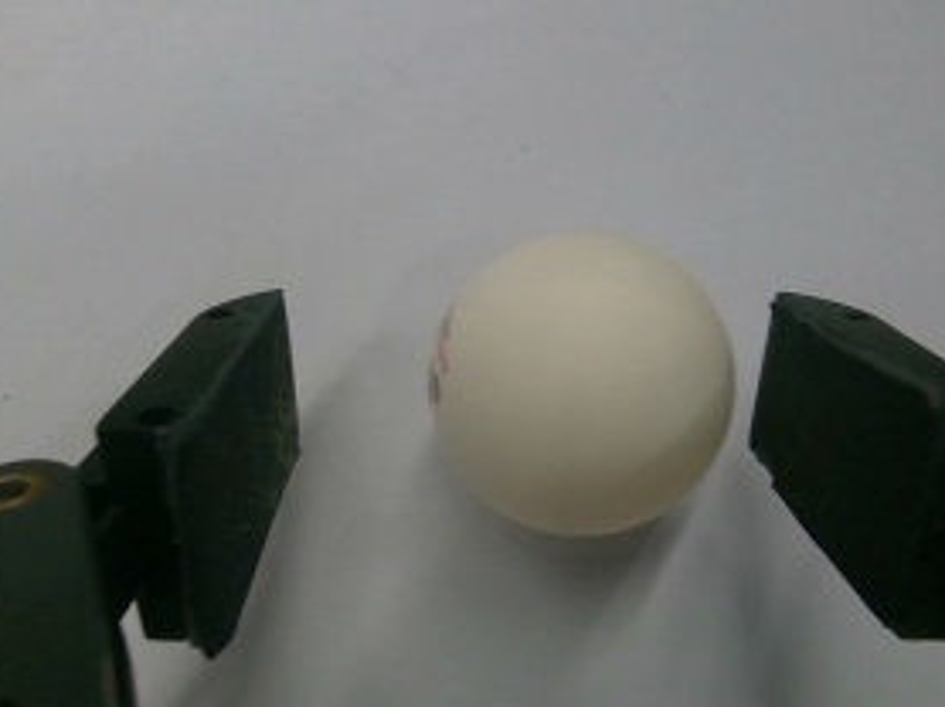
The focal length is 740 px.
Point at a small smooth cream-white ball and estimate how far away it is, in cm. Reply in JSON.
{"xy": [582, 365], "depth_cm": 7.9}
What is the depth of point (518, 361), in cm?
8.0
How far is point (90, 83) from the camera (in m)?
0.14
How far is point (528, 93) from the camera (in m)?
0.15
